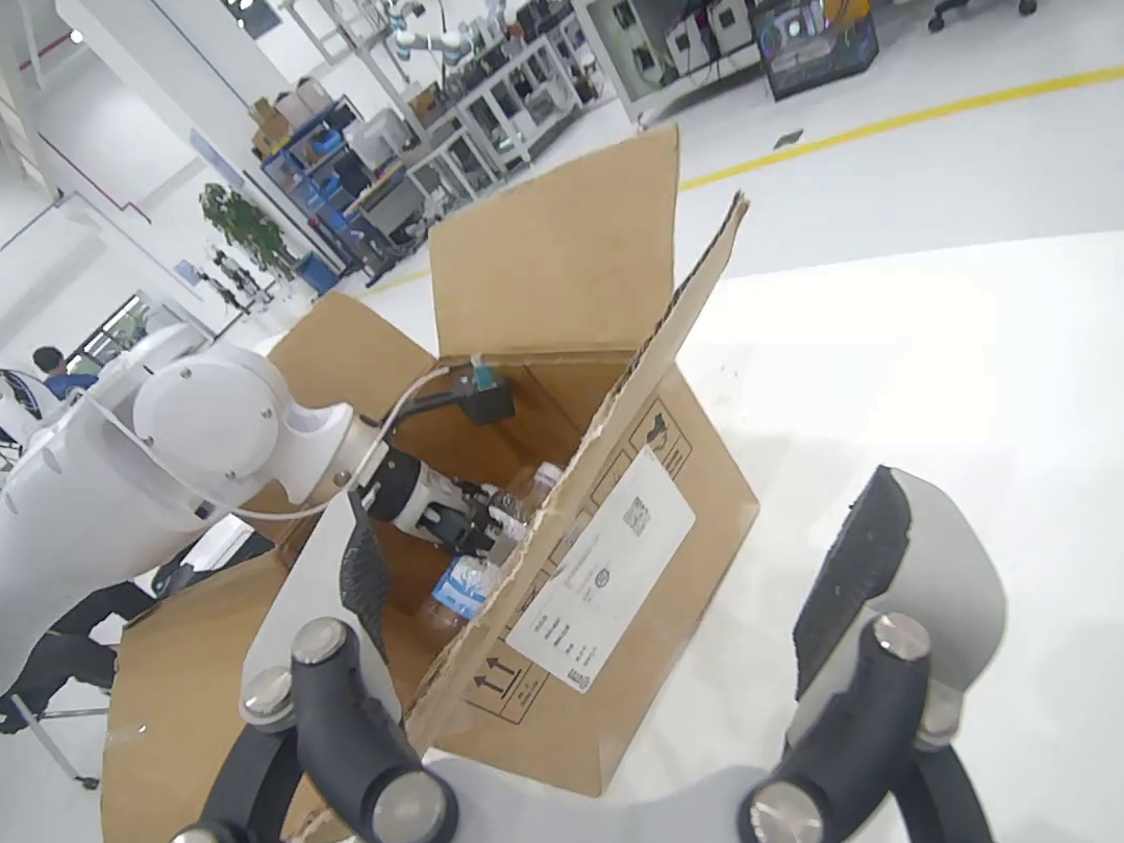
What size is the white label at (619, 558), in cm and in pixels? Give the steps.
True span ≈ 12.4 cm
Endpoints: (544, 667), (672, 483)
Span in pixels = √((672 − 544)² + (667 − 483)²) = 224 px
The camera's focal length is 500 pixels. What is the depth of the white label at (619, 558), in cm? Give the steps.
Depth = focal length × true span ÷ span in pixels = 500 × 12.4 ÷ 224 = 27.7 cm
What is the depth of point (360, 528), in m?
0.11
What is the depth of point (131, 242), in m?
5.14
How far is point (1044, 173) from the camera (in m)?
1.24
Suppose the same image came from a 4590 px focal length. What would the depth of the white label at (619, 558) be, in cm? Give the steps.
Depth = focal length × true span ÷ span in pixels = 4590 × 12.4 ÷ 224 = 254.1 cm
